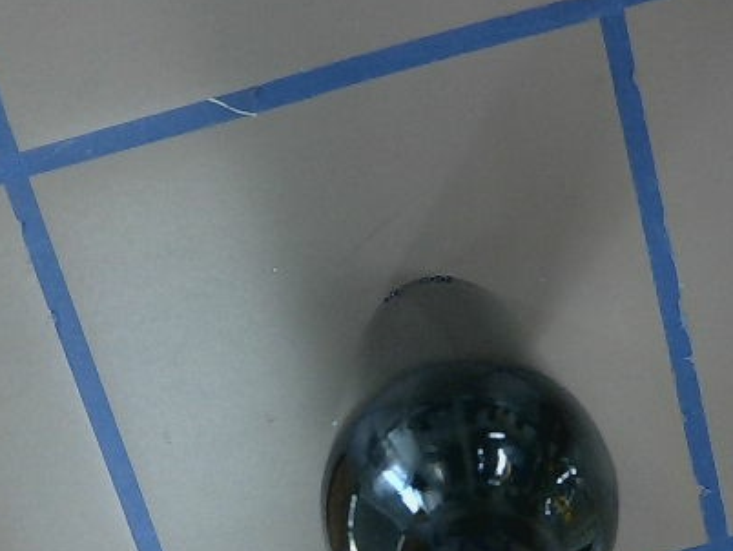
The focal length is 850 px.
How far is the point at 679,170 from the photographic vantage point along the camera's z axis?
1.106ft

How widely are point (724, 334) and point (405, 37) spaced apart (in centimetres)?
18.0

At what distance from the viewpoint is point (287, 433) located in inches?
14.16

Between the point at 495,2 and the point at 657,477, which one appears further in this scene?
the point at 657,477

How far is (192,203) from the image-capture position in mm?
345

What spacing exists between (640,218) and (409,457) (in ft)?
0.645

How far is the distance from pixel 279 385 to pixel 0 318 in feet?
0.380

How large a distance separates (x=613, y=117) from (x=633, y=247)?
0.053 metres

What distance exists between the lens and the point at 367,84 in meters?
0.336

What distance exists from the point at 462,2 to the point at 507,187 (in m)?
0.073

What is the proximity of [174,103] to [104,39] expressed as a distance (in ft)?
0.113

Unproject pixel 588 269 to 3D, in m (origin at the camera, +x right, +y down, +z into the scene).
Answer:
(0.091, -0.003, 0.344)

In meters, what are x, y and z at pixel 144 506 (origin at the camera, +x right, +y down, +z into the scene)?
(-0.095, 0.099, 0.367)

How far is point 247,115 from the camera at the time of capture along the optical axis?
13.36 inches

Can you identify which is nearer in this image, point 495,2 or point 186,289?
point 495,2

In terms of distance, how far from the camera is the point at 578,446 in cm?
18.9

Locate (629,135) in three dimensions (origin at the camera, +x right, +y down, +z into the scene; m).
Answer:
(0.106, -0.056, 0.335)

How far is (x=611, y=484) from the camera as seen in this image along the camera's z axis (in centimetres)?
19.9

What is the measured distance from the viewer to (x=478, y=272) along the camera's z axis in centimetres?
34.7

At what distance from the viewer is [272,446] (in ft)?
1.184

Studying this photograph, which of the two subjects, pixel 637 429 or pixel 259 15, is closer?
pixel 259 15
